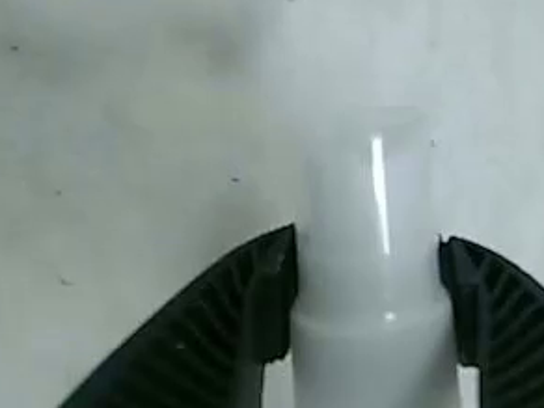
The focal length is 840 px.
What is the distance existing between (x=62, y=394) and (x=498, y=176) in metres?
0.098

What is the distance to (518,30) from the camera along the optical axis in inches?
6.44

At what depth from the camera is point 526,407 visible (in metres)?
0.096

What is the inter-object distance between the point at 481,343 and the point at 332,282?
26mm

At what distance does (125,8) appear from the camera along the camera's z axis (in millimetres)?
170

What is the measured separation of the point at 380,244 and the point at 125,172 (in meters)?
0.067

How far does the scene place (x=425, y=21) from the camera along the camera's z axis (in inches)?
6.47

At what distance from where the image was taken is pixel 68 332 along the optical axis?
0.178m

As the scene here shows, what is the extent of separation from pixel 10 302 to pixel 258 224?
51 mm

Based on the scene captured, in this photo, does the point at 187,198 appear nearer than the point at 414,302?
No

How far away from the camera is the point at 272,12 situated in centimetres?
16.7

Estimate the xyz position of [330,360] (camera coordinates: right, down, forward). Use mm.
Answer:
(9, 23, 126)

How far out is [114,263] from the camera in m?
0.175

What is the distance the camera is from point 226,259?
13.1cm

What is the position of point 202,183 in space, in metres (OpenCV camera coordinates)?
(-0.014, -0.004, 0.172)

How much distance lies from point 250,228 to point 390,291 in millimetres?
52

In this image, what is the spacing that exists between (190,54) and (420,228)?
66 millimetres

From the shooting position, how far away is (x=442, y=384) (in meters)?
0.127

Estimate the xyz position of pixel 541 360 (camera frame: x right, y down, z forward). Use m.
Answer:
(0.034, 0.020, 0.103)
